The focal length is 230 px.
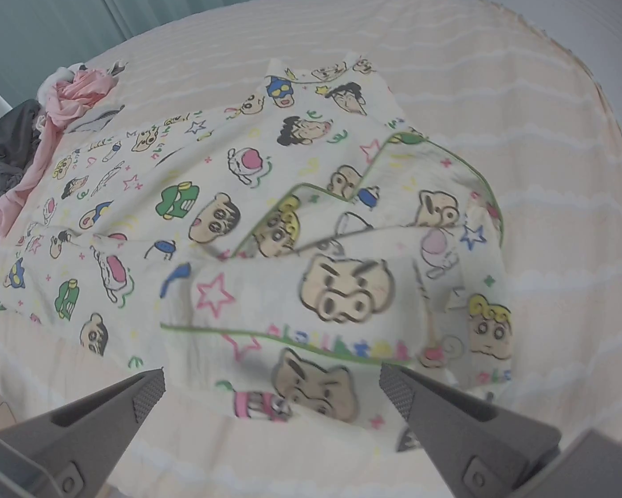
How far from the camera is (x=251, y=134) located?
0.234 metres

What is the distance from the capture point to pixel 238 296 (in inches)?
5.06

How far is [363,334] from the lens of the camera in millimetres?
114

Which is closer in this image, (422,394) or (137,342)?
(422,394)

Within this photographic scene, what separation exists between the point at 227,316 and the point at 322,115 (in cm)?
22.6

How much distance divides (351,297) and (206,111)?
0.938 ft

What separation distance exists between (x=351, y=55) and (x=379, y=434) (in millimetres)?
416

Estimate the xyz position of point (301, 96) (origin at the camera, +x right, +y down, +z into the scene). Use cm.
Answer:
(-0.5, -18.8, 25.5)

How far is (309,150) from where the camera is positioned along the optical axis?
0.216m

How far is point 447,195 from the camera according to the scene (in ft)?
0.573

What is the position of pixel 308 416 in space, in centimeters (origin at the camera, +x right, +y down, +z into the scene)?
(0.2, 10.5, 12.6)

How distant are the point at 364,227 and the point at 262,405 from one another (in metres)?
0.143

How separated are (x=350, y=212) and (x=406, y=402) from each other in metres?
0.132

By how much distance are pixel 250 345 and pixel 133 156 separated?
0.963ft

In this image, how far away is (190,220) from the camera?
0.626 feet

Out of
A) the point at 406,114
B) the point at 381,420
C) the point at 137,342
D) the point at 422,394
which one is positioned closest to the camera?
the point at 422,394

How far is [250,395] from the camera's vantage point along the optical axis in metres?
0.117

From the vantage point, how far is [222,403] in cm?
11.7

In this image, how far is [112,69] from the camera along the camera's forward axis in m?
0.415

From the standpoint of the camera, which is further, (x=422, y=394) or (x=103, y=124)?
(x=103, y=124)

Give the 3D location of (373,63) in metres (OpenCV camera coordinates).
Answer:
(0.105, -0.277, 0.292)

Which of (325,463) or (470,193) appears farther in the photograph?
(470,193)

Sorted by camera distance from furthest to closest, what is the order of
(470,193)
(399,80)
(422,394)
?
(399,80) > (470,193) > (422,394)
